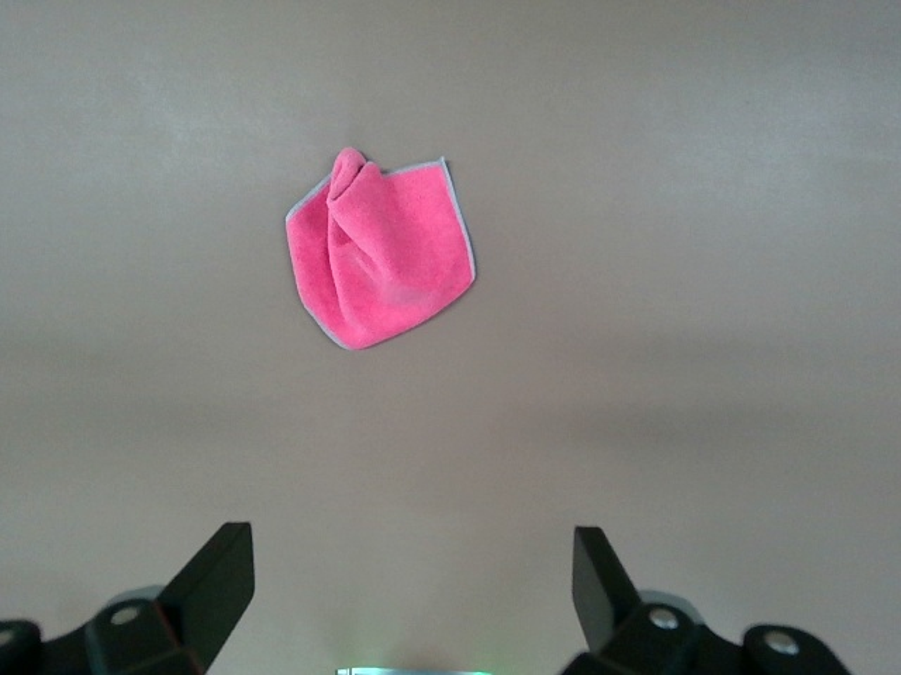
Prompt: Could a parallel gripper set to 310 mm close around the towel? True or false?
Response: True

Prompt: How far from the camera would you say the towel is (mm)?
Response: 503 mm

